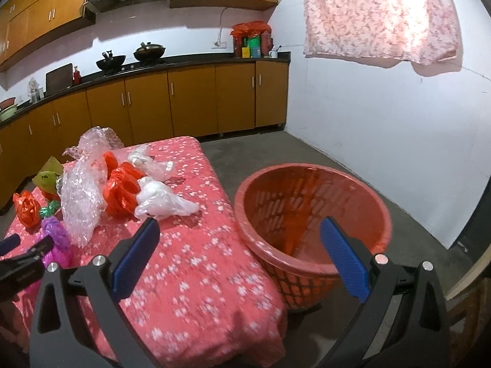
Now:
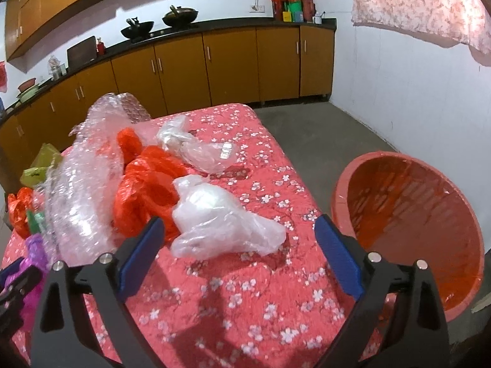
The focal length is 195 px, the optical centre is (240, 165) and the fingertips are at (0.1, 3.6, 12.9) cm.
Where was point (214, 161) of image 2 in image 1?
[163, 173]
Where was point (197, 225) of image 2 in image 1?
[148, 199]
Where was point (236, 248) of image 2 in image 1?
[168, 212]
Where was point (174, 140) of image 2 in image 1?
[139, 161]
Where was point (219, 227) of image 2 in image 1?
[158, 200]
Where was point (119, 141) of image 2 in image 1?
[104, 159]
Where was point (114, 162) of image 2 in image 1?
[102, 171]
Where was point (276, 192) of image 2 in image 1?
[199, 190]
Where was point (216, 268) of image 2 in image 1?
[159, 228]
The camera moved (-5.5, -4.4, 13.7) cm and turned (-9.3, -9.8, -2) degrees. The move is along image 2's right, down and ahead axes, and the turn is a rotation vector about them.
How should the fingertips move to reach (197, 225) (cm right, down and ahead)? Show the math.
In image 1: (148, 199)
Lens distortion: small
Without the rotation = (148, 199) rotated by (9.3, 9.8, 2) degrees = (187, 163)
Parallax in y = 163 − 225 = -62 px
Pixels from centre = 163 − 165 = -2 px
Depth = (focal length × move down − pixels from centre × move ahead) / parallax = (195 × (-4.4) − (-2) × 13.7) / (-62) = (-858 − (-27.4)) / (-62) = -830.6 / (-62) = 13.4 cm
Right of the camera ≈ -3.1 cm
Down from the camera ≈ 4.4 cm
Offset = (right, down, depth) − fingertips = (-3.1, 4.4, 13.4) − (0.1, 3.6, 12.9) = (-3.2, 0.8, 0.5) cm
Between the fingers? maybe
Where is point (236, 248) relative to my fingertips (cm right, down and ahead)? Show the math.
In image 1: (168, 212)
Lens distortion: small
Without the rotation = (168, 212) rotated by (9.3, 9.8, 2) degrees = (204, 176)
Parallax in y = 176 − 248 = -72 px
Pixels from centre = 176 − 165 = 11 px
Depth = (focal length × move down − pixels from centre × move ahead) / parallax = (195 × (-4.4) − 11 × 13.7) / (-72) = (-858 − 150.7) / (-72) = -1008.7 / (-72) = 14.0 cm
Right of the camera ≈ -0.3 cm
Down from the camera ≈ 6.4 cm
Offset = (right, down, depth) − fingertips = (-0.3, 6.4, 14.0) − (0.1, 3.6, 12.9) = (-0.4, 2.8, 1.1) cm
Between the fingers? no
